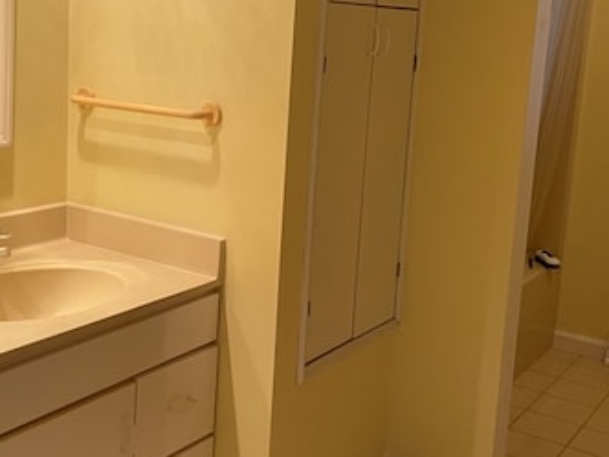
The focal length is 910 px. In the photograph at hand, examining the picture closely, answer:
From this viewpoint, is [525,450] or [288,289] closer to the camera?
[288,289]

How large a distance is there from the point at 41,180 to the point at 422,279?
1188 millimetres

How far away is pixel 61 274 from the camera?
7.58 feet

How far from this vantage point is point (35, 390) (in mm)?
1825

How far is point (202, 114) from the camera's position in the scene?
224 cm

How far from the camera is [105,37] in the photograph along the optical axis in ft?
7.91

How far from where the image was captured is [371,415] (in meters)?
2.88

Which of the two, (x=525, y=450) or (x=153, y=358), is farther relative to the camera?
(x=525, y=450)

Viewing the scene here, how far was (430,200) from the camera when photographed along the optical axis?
279 cm

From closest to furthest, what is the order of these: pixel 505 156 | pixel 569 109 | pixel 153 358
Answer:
pixel 153 358, pixel 505 156, pixel 569 109

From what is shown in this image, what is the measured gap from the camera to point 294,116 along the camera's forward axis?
217cm

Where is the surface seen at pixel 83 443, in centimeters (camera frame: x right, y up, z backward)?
(-48, -47, -198)

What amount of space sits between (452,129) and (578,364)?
1943mm

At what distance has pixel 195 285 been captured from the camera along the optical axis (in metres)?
2.24

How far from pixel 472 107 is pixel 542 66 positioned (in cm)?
22

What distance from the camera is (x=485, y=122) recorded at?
2.65 m

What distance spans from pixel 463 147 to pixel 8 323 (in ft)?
4.70

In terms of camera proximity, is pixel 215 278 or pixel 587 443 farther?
pixel 587 443

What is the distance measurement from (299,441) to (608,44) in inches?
97.5

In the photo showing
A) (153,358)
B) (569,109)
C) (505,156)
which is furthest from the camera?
(569,109)

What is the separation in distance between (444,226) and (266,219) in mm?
753

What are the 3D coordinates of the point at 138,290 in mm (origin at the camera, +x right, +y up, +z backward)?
(-397, -149, -2159)

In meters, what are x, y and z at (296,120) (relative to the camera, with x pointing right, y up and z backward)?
(-0.02, 0.26, -2.18)
